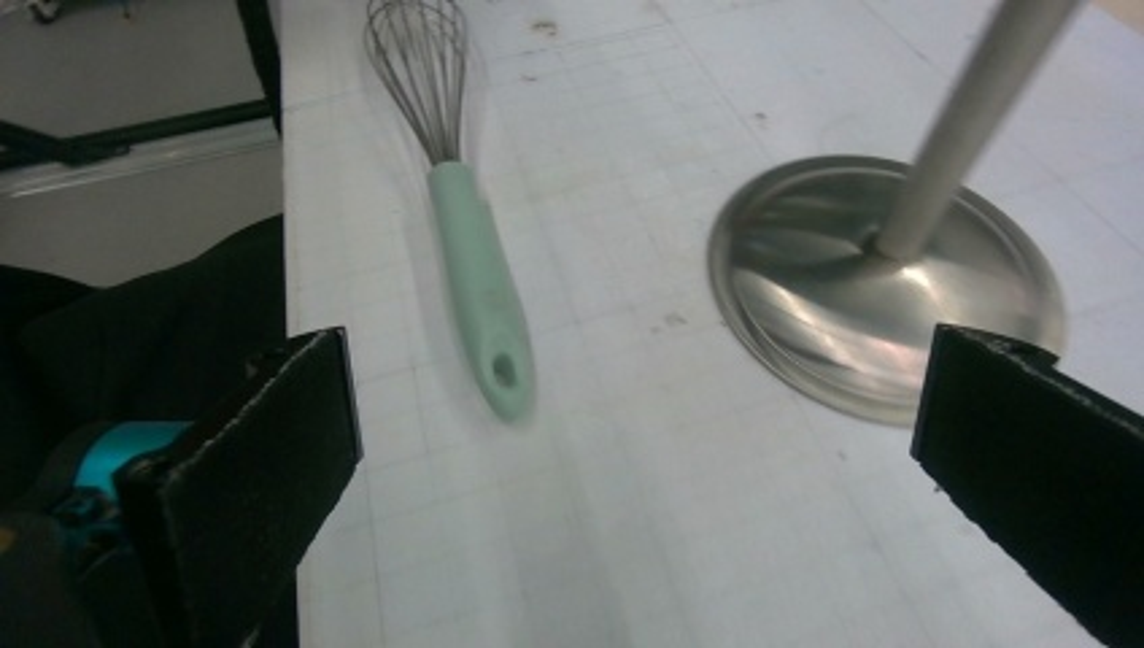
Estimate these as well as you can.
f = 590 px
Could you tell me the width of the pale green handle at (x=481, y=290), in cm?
2.6 cm
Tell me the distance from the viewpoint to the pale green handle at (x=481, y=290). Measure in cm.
23.7 cm
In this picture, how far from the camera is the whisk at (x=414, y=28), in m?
0.389 m
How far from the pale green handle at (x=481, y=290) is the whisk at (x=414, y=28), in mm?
248 mm
